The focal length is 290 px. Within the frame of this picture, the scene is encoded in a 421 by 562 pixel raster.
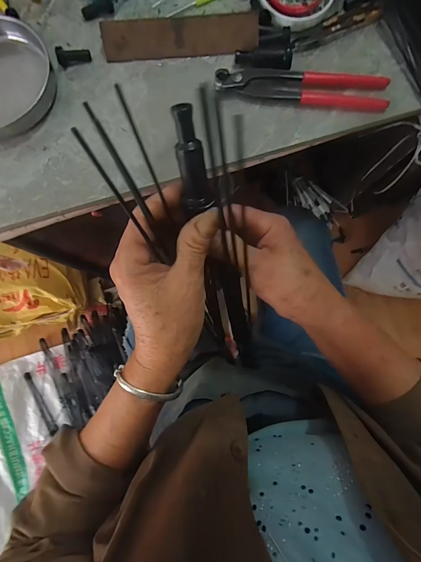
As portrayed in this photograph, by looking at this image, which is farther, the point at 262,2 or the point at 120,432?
the point at 262,2

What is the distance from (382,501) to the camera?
0.17 metres

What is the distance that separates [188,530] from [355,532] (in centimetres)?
9.8

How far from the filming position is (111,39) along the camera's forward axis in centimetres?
34.2

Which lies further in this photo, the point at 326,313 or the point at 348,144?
the point at 348,144

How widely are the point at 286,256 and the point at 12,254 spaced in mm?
934

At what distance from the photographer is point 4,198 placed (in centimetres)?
33.8

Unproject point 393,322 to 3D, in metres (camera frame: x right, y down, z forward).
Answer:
(0.711, 0.160, 1.122)

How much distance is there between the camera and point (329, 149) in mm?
1018

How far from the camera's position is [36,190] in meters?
0.34

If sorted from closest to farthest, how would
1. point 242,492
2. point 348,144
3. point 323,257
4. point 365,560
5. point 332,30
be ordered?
point 365,560, point 242,492, point 332,30, point 323,257, point 348,144

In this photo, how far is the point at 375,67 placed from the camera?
35.0 centimetres

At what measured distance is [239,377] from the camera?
0.38m

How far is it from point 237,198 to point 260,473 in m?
0.95

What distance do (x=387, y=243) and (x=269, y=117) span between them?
32.17 inches

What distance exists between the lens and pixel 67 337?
1055 mm

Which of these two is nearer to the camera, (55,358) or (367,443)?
(367,443)

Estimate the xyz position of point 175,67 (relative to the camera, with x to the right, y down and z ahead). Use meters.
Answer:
(-0.042, -0.261, 0.356)

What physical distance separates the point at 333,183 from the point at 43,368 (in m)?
1.26

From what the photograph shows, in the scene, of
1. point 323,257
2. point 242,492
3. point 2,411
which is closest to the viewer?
point 242,492

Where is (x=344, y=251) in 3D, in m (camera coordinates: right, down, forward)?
(0.527, -0.117, 1.141)

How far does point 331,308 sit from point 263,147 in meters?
0.21

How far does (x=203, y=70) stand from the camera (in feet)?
1.16
